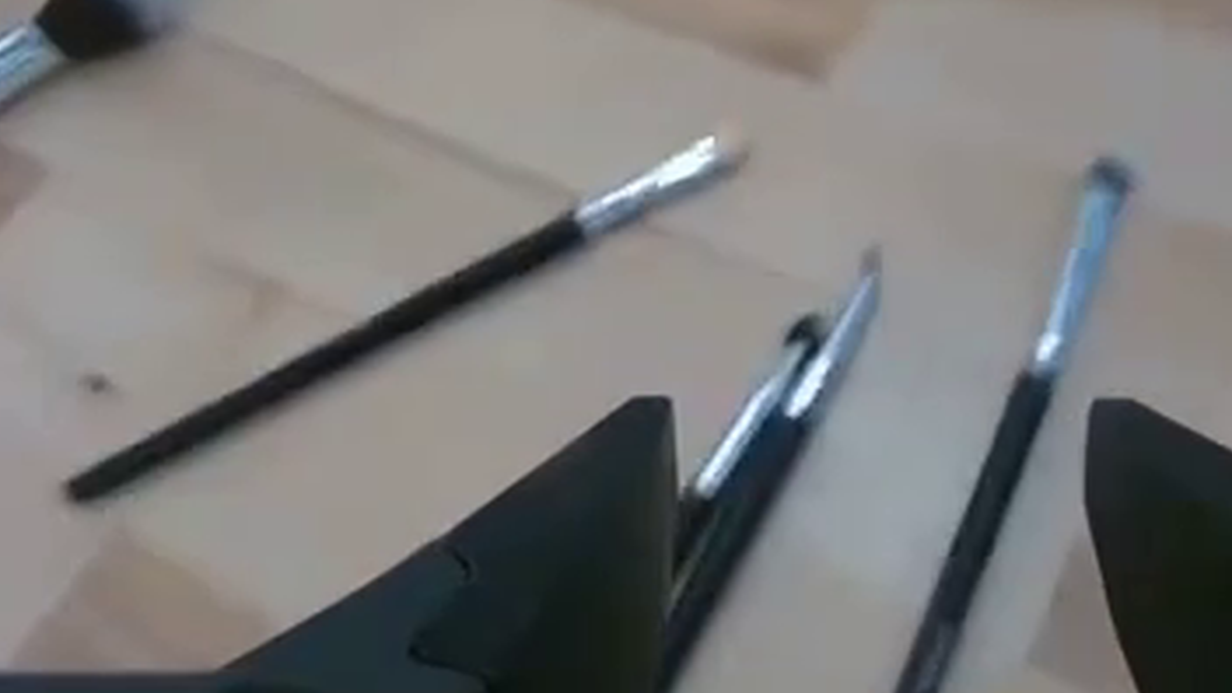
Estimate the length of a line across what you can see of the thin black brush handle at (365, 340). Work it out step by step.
True size ~ 10.6 cm
Opposite edges: (73, 496), (579, 226)
Size in the image = sqrt((579 - 73)**2 + (496 - 226)**2) = 574 px
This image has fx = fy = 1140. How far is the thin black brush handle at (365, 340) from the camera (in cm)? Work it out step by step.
Depth = focal length * true size / size in the image = 1140 * 10.6 / 574 = 21.1 cm
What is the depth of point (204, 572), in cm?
19.9
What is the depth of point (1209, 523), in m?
0.080
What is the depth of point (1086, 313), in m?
0.203
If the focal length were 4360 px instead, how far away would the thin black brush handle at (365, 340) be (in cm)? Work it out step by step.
Depth = focal length * true size / size in the image = 4360 * 10.6 / 574 = 80.5 cm
